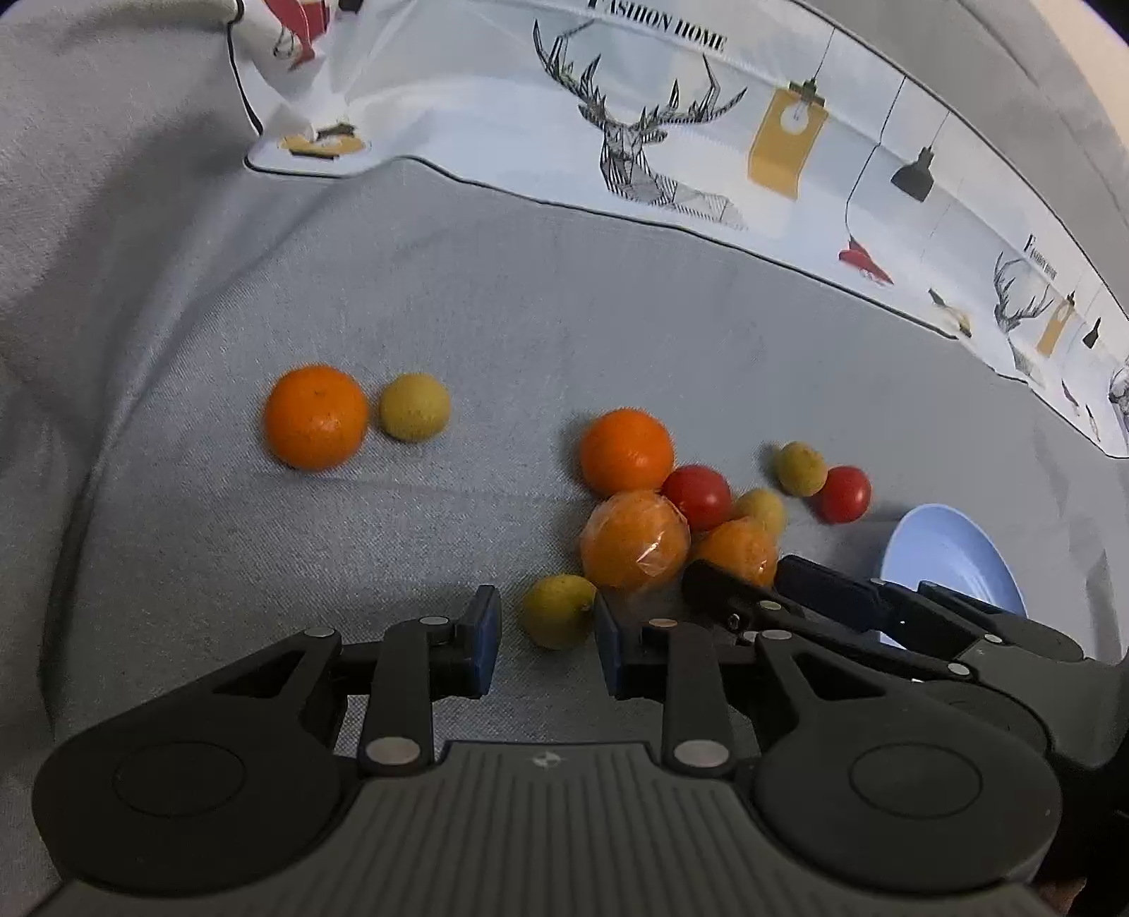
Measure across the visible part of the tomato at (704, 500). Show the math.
Real size ≈ 3.0 cm
Edges: (678, 468), (722, 522)
Size in pixels = √((722 − 678)² + (522 − 468)²) = 70 px
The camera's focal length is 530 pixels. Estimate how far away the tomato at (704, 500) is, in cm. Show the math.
Depth = focal length × real size / size in pixels = 530 × 3.0 / 70 = 22.7 cm
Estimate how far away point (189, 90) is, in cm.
13.8
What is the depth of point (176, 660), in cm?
13.7
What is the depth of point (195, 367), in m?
0.188
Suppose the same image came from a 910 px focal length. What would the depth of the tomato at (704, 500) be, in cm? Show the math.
Depth = focal length × real size / size in pixels = 910 × 3.0 / 70 = 39.0 cm
